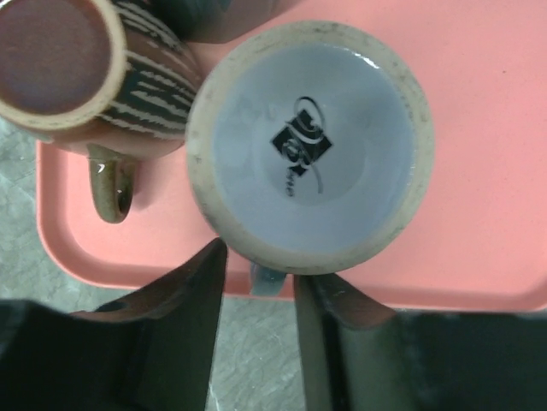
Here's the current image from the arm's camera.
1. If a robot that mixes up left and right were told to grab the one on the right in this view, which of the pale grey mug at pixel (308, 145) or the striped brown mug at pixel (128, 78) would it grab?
the striped brown mug
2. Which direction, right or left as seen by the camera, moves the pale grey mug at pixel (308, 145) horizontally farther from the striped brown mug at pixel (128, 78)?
right
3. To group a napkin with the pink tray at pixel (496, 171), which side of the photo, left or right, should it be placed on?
right
